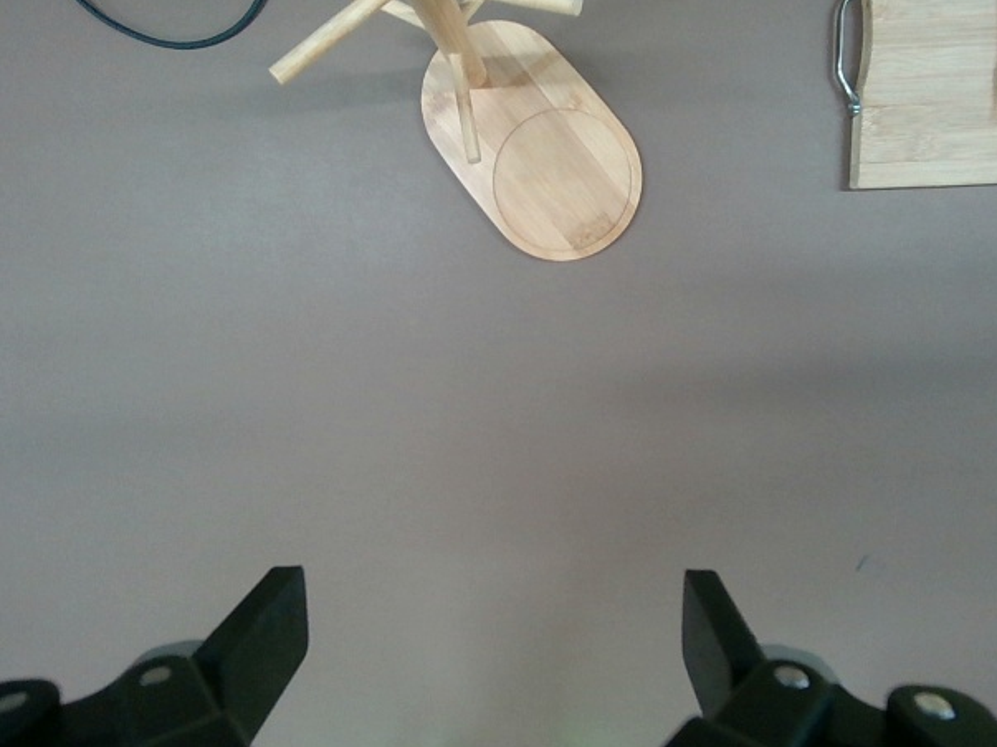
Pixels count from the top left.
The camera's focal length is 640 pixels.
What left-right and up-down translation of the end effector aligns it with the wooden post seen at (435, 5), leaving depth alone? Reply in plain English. I'd say 4.4 centimetres to the left and 24.1 centimetres up.
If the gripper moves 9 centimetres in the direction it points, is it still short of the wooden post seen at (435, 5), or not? yes
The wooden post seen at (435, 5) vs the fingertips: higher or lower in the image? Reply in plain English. In the image, the wooden post seen at (435, 5) appears higher than the fingertips.
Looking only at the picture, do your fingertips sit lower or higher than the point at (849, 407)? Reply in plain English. In the picture, the fingertips appear lower than the point at (849, 407).
